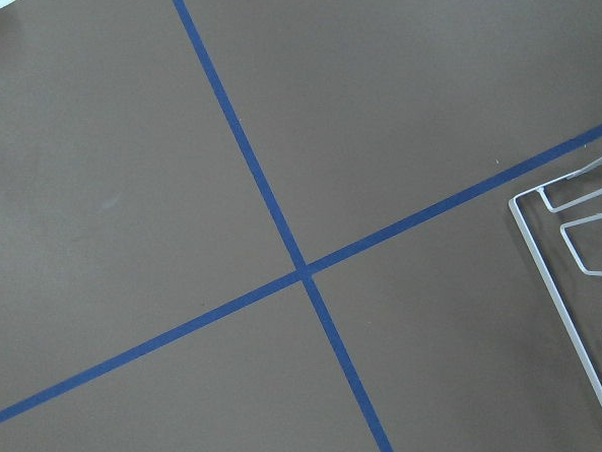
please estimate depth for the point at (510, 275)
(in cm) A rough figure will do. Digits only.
41
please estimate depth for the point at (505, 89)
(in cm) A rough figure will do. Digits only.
44
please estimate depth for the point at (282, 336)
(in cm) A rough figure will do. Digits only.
43
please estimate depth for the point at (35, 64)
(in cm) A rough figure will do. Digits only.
50
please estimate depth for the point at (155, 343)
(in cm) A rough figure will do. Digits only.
44
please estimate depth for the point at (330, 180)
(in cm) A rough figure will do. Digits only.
44
